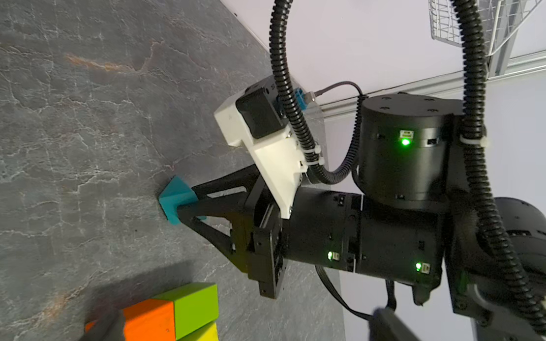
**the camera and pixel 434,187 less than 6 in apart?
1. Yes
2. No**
2. No

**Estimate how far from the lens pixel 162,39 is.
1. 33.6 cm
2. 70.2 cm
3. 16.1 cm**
1. 33.6 cm

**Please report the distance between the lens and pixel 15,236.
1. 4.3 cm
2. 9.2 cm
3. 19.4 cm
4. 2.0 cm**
3. 19.4 cm

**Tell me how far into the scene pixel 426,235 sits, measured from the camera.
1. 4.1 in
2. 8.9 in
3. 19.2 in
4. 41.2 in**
2. 8.9 in

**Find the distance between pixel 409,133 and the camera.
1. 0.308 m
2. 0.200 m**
2. 0.200 m

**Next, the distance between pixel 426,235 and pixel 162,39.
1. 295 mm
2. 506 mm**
1. 295 mm

